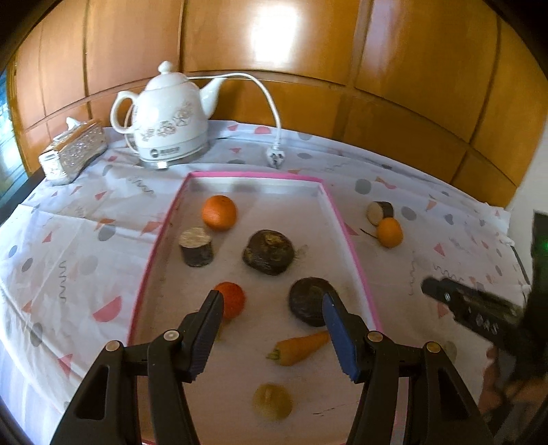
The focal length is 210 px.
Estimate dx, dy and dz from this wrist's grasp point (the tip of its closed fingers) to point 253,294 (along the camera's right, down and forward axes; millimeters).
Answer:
(-16, 15, 53)

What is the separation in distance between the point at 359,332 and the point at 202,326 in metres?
0.067

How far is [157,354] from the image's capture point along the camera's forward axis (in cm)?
6.0

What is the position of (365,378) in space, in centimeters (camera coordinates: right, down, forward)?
(3.5, 5.3, 6.1)

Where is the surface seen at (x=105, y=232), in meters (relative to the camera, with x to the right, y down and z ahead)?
(-0.218, -0.007, 0.212)

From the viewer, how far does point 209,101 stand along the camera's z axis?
0.309 metres

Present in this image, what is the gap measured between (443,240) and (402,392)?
0.289 metres

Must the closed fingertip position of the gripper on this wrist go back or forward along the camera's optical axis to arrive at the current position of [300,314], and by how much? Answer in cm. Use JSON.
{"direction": "forward", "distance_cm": 2.6}

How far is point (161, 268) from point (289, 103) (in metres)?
0.413

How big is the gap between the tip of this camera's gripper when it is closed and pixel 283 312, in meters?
0.054

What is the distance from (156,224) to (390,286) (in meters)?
0.289

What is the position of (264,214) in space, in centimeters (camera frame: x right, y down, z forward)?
(-0.9, -2.9, 25.8)

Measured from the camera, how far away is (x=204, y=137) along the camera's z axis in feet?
1.169

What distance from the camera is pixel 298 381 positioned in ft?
0.438

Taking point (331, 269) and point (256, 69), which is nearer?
point (331, 269)

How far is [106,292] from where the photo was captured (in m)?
0.161

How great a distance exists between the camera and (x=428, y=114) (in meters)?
0.329

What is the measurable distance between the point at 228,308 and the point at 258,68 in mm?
452

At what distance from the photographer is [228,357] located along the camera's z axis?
0.465ft

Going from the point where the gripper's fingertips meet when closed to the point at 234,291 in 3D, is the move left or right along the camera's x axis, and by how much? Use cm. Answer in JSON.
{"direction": "left", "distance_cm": 2.9}

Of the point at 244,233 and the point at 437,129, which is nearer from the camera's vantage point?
the point at 244,233

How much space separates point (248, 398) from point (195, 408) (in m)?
0.041

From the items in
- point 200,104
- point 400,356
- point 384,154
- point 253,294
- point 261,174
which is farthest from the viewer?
point 384,154

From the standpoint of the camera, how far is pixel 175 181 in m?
0.289

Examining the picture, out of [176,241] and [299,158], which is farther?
[299,158]

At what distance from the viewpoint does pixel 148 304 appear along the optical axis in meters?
0.148

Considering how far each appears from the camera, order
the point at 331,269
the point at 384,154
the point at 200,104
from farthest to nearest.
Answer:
the point at 384,154 > the point at 200,104 > the point at 331,269
